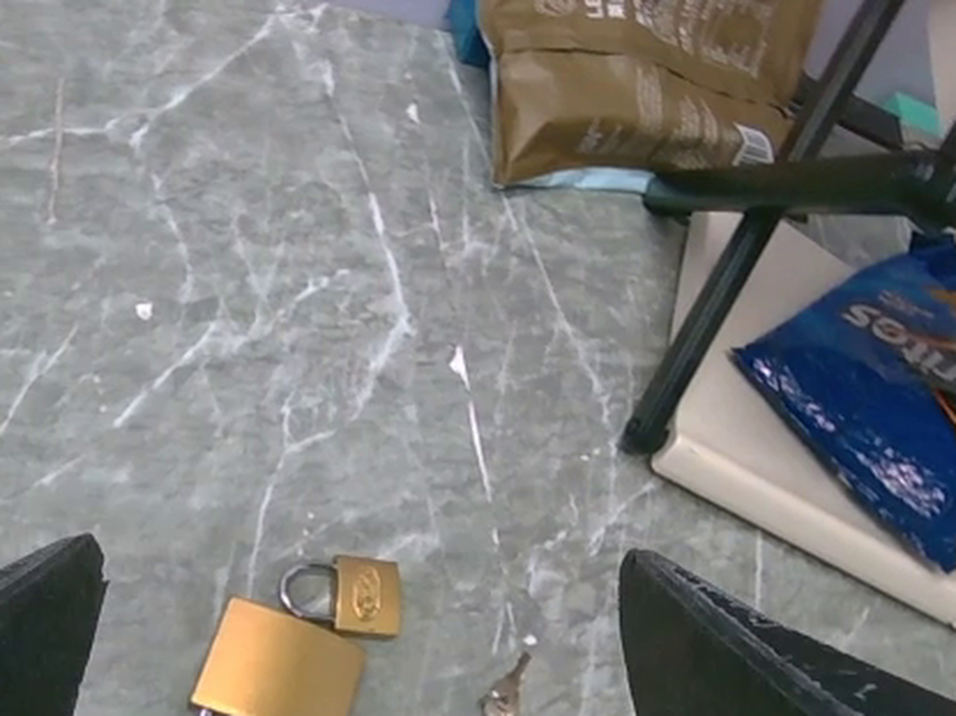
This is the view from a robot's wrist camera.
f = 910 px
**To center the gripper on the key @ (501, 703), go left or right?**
right

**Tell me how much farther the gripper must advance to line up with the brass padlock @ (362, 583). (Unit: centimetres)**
14.3 cm

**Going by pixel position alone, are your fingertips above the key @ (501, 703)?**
yes

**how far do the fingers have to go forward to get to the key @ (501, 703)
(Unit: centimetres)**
10.5 cm

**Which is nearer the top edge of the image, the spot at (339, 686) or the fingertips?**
the fingertips

